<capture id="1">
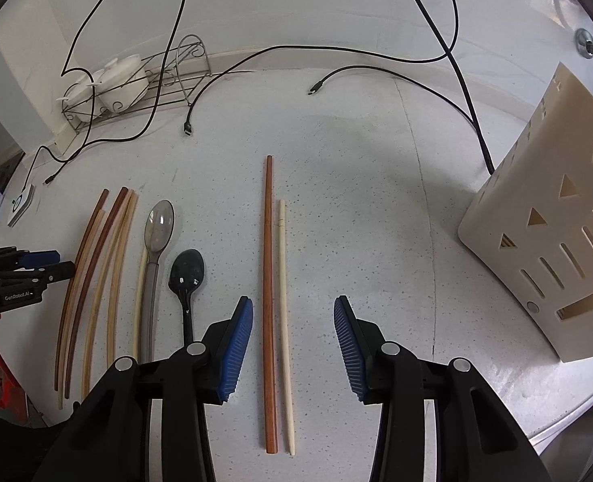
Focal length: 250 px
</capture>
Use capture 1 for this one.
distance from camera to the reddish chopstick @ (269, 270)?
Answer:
184 mm
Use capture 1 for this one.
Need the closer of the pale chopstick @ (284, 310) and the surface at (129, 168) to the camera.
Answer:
the pale chopstick @ (284, 310)
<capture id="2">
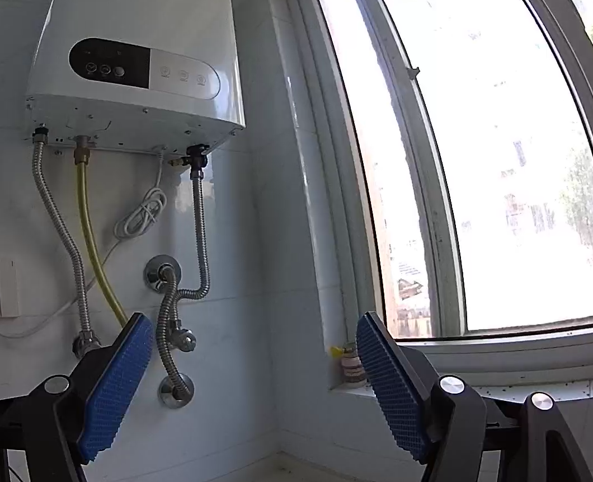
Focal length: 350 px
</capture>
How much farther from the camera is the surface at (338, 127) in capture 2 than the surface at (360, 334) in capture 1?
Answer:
568 mm
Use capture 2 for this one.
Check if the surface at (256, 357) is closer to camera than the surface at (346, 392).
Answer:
nope
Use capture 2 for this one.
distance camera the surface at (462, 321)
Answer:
529 mm
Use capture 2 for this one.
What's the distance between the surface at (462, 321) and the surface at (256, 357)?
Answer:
397 mm
